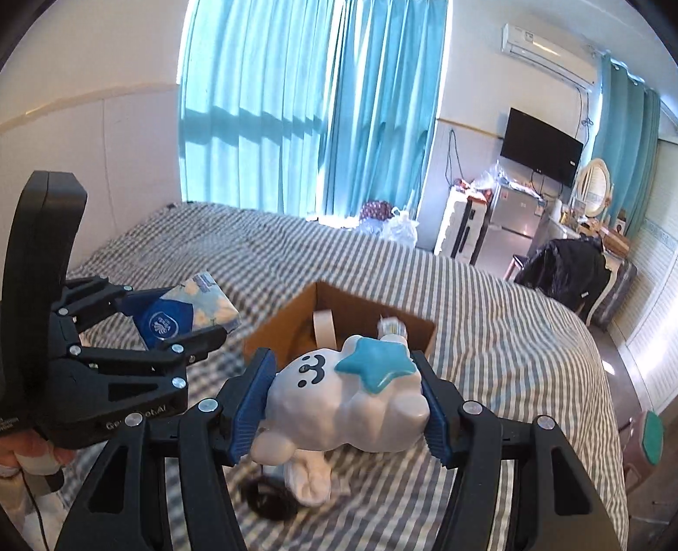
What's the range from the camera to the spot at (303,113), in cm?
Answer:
169.8 centimeters
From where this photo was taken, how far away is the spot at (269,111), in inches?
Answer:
52.1 inches
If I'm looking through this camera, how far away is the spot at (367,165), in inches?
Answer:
90.1 inches
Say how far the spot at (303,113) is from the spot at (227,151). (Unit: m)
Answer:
0.816 meters
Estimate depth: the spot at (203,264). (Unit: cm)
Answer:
54.0 centimeters
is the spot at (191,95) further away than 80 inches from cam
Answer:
no
